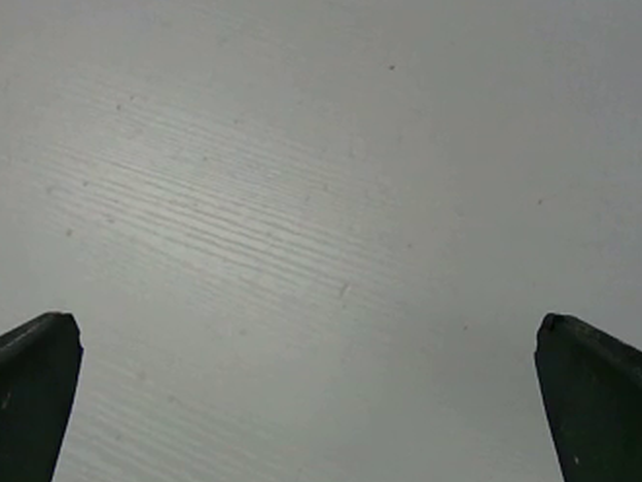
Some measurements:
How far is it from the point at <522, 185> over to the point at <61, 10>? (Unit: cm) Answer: 24.9
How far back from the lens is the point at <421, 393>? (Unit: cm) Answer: 31.7
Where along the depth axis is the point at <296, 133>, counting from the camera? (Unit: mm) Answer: 362
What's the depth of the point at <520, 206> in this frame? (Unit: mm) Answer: 344
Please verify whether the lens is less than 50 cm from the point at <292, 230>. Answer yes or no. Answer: yes
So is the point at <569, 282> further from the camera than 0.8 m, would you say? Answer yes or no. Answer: no
